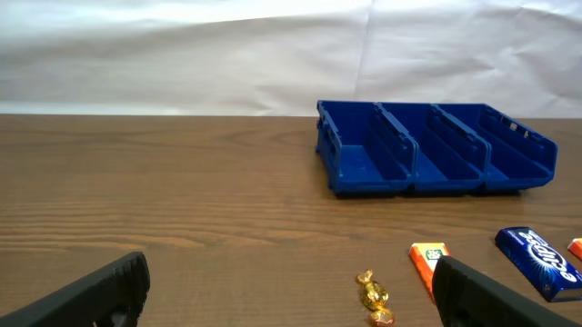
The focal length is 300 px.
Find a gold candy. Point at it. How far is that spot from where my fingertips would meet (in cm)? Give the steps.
Where the fingertips would meet: at (286, 272), depth ≈ 9.7 cm
Gold candy: at (373, 292), depth ≈ 27.4 cm
Forward = object depth - fingertip depth = 27.4 - 9.7 = 17.7 cm
Right of the fingertips ≈ 8.2 cm
Down from the fingertips ≈ 8.4 cm
Total distance = √(forward² + right² + down²) = √(17.7² + 8.2² + 8.4²) = 21.2 cm
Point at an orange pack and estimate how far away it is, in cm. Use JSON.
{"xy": [427, 252], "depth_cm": 30.6}
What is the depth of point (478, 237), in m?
0.35
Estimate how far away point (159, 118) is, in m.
0.59
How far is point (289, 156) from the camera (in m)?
0.49
